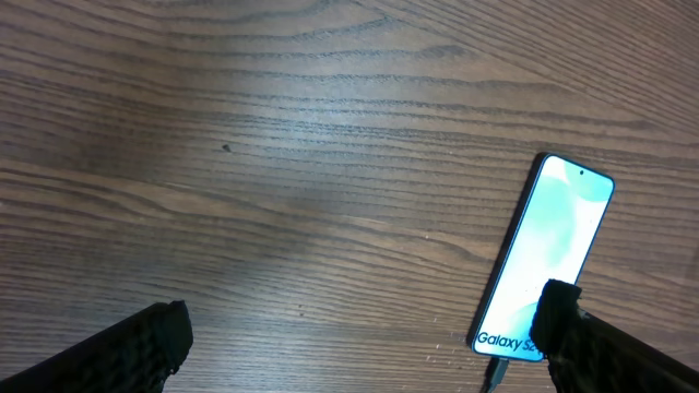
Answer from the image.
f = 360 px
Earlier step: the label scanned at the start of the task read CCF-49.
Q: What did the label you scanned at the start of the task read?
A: It read CCF-49.
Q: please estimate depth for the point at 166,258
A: 194 mm.
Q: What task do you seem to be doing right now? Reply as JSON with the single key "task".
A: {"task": "handling a phone with a cable at its end, perhaps plugging it in or unplugging it"}
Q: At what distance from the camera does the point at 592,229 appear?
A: 270 mm.
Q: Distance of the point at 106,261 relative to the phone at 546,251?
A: 285 mm.
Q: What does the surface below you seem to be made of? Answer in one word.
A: Wood
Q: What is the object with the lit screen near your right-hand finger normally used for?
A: It is normally used for making calls, sending messages and running apps.
